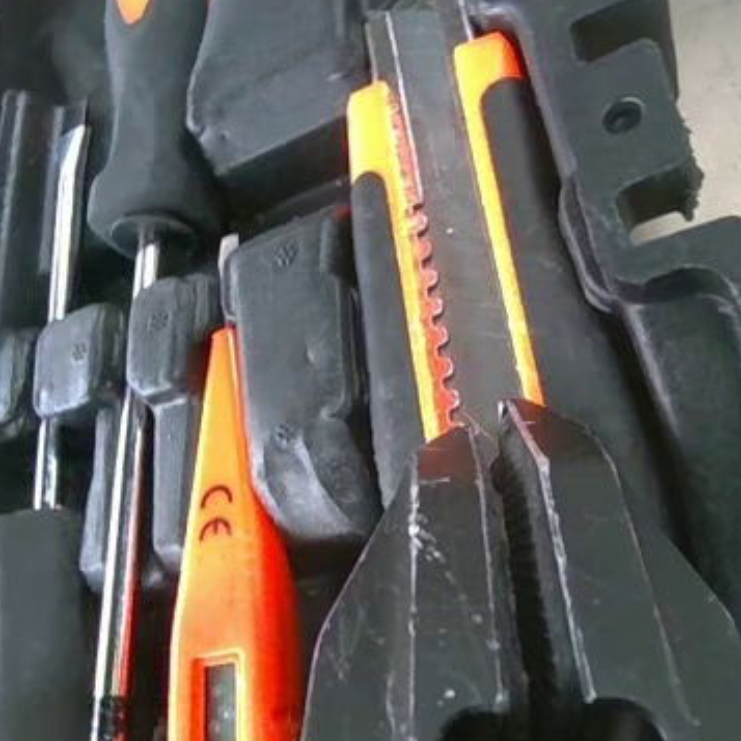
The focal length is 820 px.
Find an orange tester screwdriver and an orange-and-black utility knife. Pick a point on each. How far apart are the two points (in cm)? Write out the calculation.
Orange tester screwdriver: at (223, 590), depth ≈ 11.3 cm
Orange-and-black utility knife: at (441, 260), depth ≈ 11.3 cm
Offset across the image ≈ 5.5 cm
Depth offset = 11.3 - 11.3 = 0.0 cm
Total distance = √(offset across the image² + depth offset²) = √(5.5² + 0.0²) = 5.5 cm
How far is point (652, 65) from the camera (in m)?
0.100
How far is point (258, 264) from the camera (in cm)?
12.7
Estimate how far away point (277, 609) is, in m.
0.112
